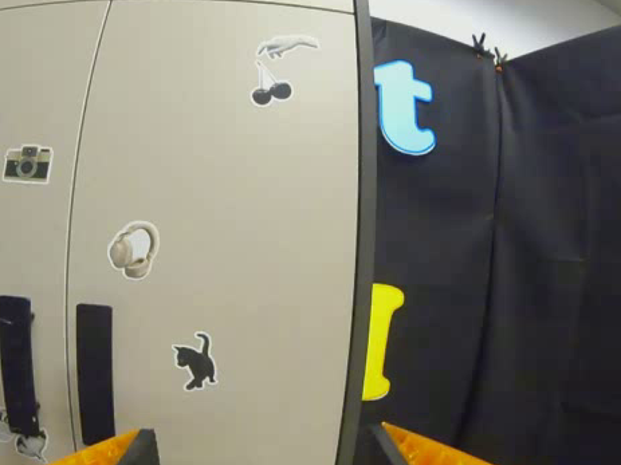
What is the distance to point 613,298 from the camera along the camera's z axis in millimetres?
780

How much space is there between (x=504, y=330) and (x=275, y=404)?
879 mm

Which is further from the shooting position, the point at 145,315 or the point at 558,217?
the point at 558,217

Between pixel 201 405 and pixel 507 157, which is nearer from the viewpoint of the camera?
pixel 201 405

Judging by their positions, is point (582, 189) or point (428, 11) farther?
point (428, 11)

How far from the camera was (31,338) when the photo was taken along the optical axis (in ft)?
1.04

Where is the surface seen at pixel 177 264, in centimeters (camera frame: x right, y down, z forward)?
(-11.2, 3.1, 34.9)

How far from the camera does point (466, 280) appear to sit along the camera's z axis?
1.15 metres

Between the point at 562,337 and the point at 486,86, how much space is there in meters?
0.85

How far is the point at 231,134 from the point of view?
36.2 cm

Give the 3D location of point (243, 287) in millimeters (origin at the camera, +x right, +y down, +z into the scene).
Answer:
(-57, 53, 359)

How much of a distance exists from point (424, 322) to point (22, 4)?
1.17 meters

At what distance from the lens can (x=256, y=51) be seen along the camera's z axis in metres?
0.37

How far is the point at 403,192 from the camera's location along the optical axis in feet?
3.69

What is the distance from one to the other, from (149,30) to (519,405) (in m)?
1.15

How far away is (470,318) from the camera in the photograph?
3.746 ft

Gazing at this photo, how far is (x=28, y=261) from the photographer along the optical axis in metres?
0.32

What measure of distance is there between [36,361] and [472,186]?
1148mm

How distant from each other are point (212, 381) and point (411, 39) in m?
1.24

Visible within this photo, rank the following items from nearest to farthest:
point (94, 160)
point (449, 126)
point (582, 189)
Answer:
point (94, 160)
point (582, 189)
point (449, 126)

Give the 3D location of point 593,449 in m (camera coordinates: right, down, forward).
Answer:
(0.659, 0.538, 0.694)

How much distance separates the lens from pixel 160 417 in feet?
1.11

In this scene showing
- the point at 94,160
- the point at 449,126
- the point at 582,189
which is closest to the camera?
the point at 94,160
